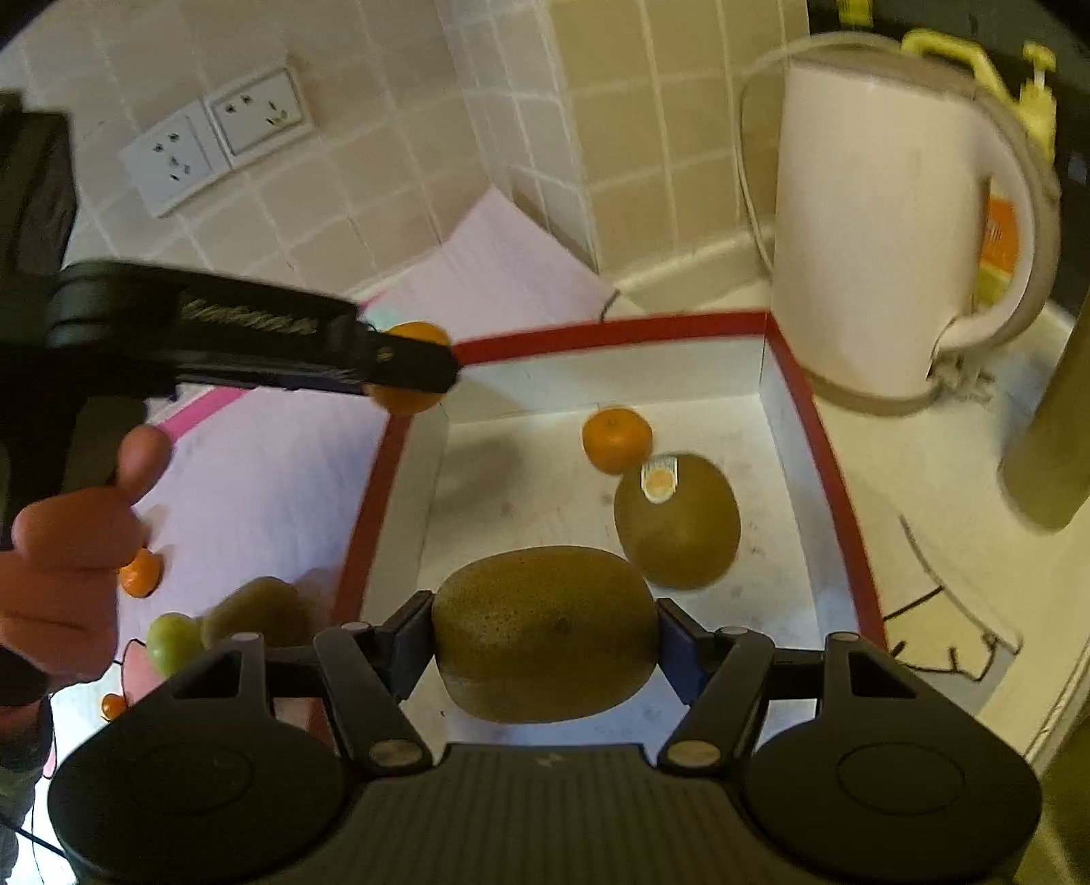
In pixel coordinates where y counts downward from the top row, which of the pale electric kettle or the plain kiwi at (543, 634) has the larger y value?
the plain kiwi
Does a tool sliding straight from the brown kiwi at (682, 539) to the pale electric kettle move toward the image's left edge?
no
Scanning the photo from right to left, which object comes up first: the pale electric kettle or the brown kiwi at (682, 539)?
the pale electric kettle
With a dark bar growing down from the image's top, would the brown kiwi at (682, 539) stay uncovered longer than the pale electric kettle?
yes
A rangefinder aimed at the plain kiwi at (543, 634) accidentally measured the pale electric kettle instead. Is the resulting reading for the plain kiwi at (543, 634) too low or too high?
too high
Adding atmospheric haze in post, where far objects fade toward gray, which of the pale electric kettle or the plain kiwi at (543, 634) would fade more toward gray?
the pale electric kettle
